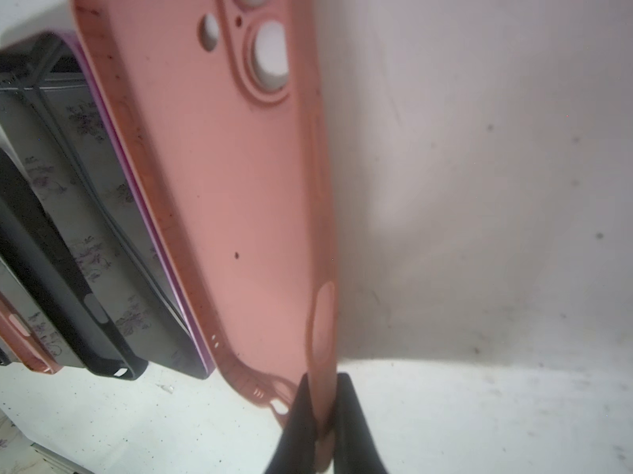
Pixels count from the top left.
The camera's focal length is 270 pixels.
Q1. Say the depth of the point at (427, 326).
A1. Around 0.085 m.

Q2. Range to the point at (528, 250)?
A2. Around 0.064 m.

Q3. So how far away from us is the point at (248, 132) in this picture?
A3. Around 0.074 m.

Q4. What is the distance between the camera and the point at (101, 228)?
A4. Around 0.126 m.

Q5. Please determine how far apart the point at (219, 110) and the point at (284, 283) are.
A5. Around 0.054 m.

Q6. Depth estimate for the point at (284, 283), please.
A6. Around 0.092 m.

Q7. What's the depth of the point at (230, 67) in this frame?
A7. Around 0.069 m.

